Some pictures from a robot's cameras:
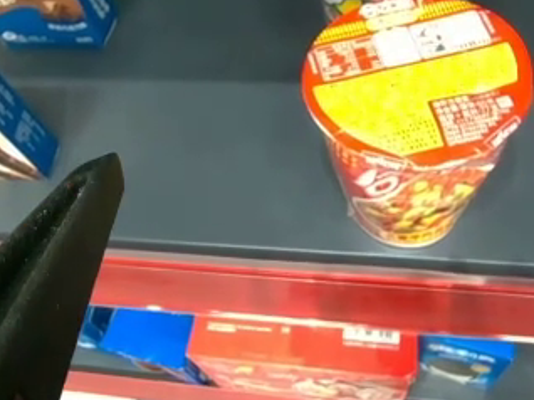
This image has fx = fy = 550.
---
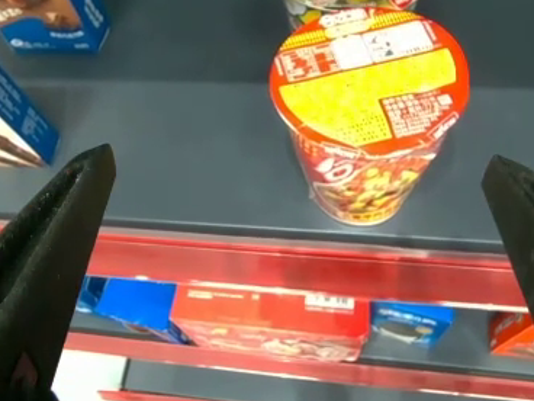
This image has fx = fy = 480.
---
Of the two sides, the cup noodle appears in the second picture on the right.
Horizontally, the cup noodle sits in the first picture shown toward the right.
